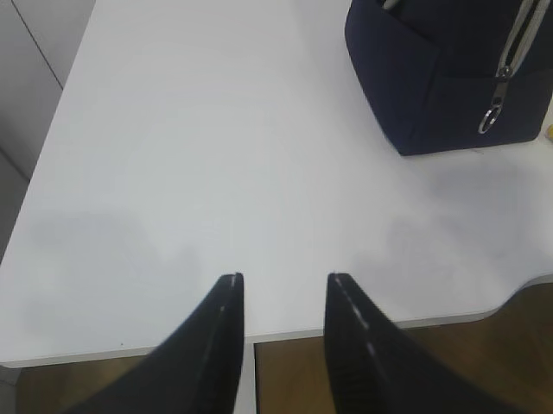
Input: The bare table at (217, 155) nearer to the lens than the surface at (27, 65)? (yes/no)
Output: Yes.
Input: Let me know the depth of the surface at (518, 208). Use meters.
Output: Roughly 0.383 meters.
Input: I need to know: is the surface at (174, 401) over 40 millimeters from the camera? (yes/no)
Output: Yes.
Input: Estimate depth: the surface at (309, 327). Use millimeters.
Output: Roughly 332 millimeters.
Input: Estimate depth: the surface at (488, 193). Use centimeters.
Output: Roughly 39.5 centimeters.
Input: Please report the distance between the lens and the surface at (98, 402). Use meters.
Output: Roughly 0.063 meters.
